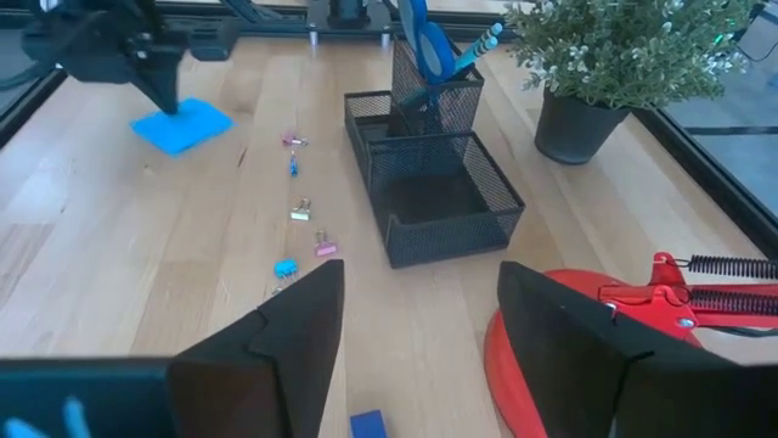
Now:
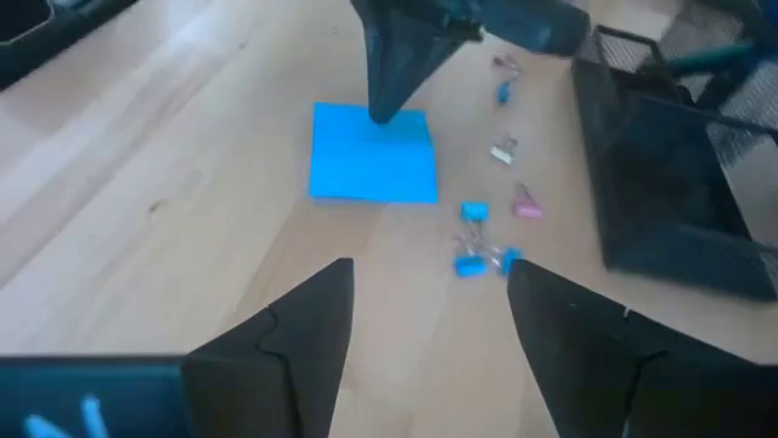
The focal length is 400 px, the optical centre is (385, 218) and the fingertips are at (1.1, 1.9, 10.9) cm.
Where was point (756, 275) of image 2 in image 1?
[495, 233]
